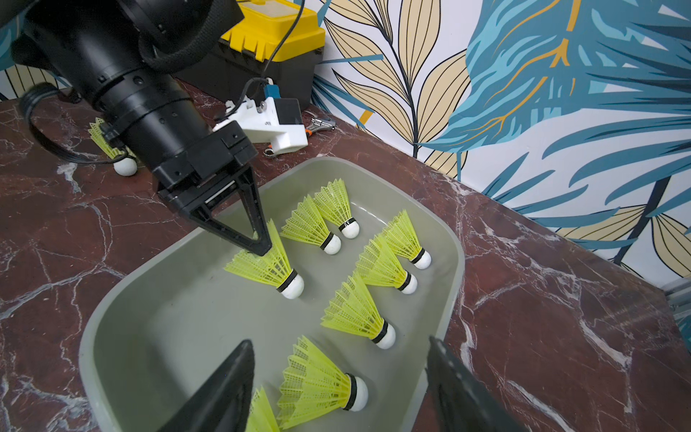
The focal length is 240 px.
What is the Euclidean distance between the desk seen at (56, 231) and the storage box seen at (179, 328)? (in millimetres)
=> 203 mm
Report the depth value at the desk seen at (56, 231). (in millimetres)
=> 292 mm
What is the true 3D distance from the stray shuttlecock seen at (125, 164) to the point at (152, 51)? (in millimetres)
=> 263 mm
Find out if the stray shuttlecock seen at (125, 164) is farther than 200 mm from the camera
(yes/no)
=> Yes
Tell me how far into the scene the storage box seen at (179, 328) sits, measured from the camera. (in millimetres)
=> 248 mm
For this image, determine the depth of the point at (601, 121). (in millimetres)
=> 394 mm
Of the point at (77, 345) and the point at (385, 124), which has the smaller depth?
=> The point at (77, 345)
